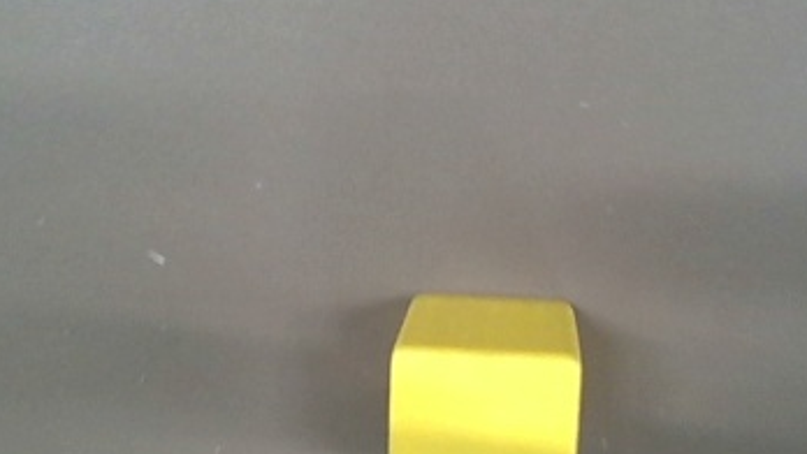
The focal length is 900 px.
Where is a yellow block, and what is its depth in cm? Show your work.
Location: (483, 367)
Endpoints: (391, 406), (579, 415)
Size in pixels = √((579 − 391)² + (415 − 406)²) = 188 px
Physical size ≈ 4.9 cm
Distance from the camera = focal length × physical size / size in pixels = 900 × 4.9 / 188 = 23.5 cm
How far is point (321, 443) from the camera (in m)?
0.295
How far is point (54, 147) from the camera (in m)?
0.284
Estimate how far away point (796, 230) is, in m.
0.260
